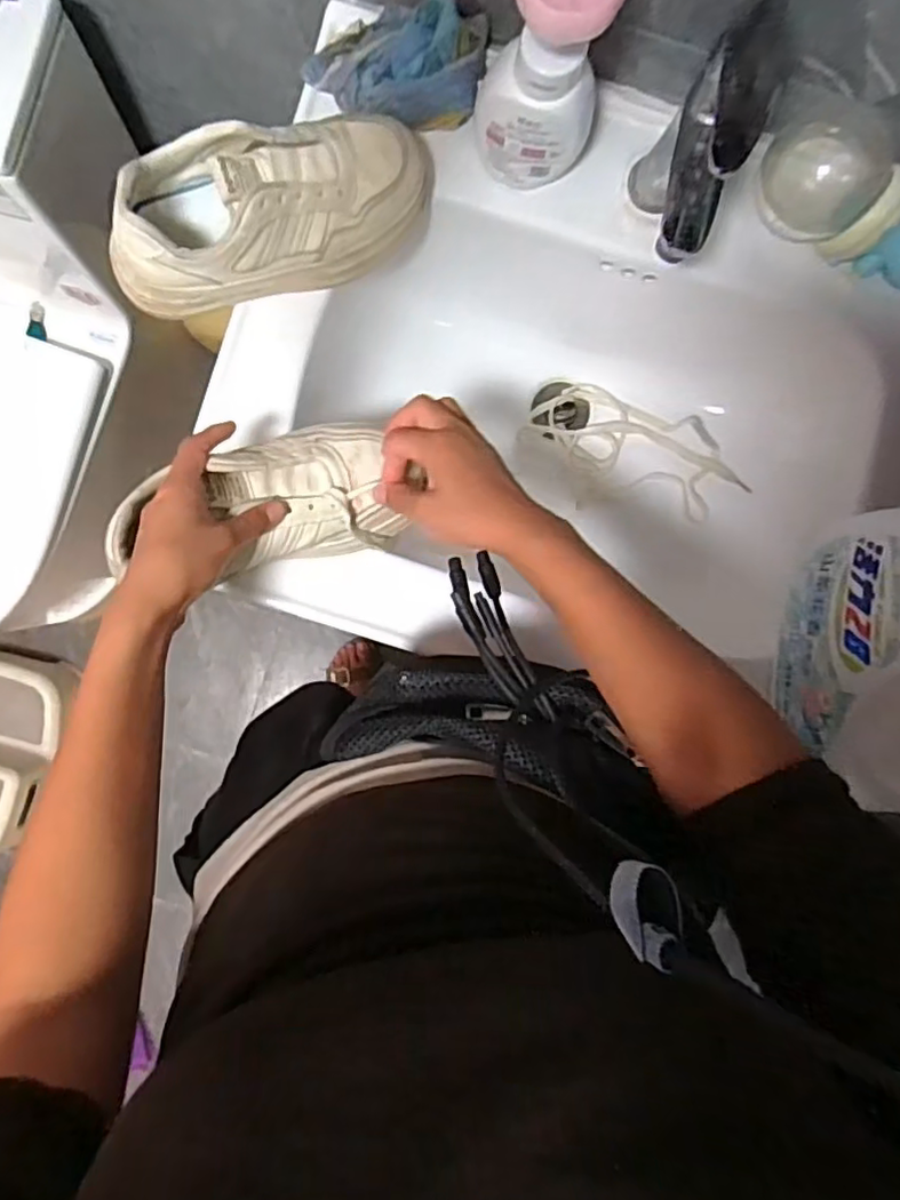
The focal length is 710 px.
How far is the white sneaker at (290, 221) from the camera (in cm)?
51.2
